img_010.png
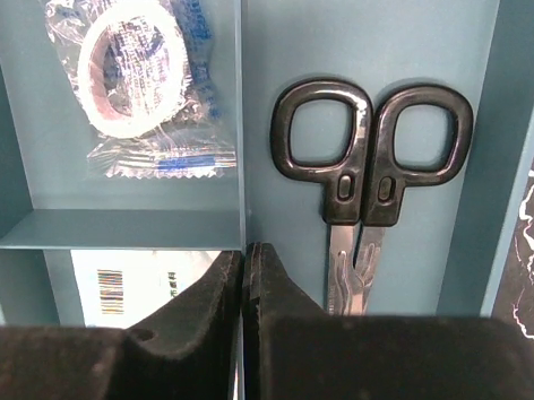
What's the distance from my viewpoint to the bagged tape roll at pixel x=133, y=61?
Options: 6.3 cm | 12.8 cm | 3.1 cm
12.8 cm
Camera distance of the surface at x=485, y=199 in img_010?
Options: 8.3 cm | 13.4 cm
13.4 cm
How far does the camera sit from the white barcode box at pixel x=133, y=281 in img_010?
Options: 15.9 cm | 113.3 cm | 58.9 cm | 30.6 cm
15.9 cm
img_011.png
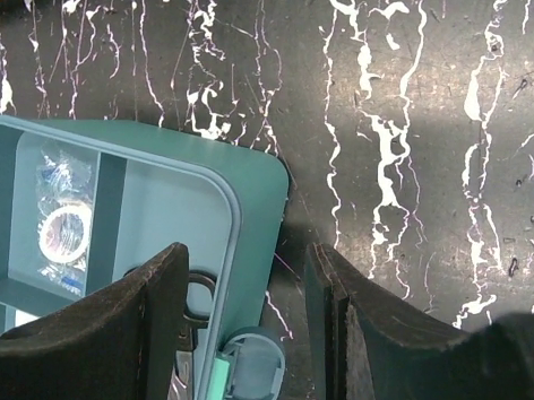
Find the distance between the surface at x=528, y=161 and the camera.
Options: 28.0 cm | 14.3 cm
28.0 cm
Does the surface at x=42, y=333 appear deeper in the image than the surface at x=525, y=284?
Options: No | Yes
No
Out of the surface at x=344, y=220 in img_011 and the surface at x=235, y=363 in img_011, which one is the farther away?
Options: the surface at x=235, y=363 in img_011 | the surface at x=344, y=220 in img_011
the surface at x=344, y=220 in img_011
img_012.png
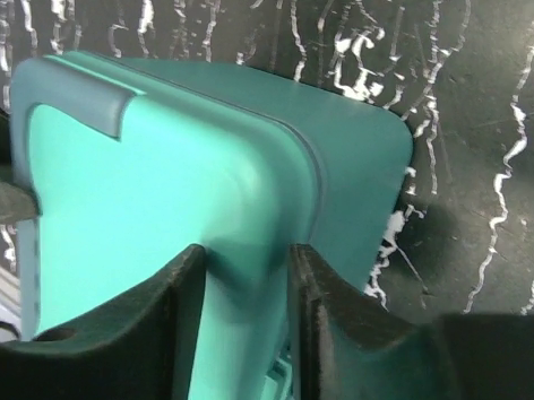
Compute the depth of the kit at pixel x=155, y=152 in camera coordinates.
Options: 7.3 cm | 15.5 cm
15.5 cm
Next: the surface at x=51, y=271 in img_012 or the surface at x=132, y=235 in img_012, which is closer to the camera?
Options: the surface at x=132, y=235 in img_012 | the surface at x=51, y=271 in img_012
the surface at x=132, y=235 in img_012
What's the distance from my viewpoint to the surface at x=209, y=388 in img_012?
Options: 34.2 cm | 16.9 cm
16.9 cm
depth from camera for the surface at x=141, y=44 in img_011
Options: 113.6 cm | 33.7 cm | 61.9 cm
33.7 cm
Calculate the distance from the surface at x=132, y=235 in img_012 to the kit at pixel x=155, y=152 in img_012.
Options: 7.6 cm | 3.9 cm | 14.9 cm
3.9 cm
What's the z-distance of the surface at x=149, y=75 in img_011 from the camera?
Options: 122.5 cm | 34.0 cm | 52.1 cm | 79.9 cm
34.0 cm
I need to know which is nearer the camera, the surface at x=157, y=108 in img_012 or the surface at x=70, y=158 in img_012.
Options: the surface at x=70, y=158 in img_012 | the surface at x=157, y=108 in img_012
the surface at x=157, y=108 in img_012
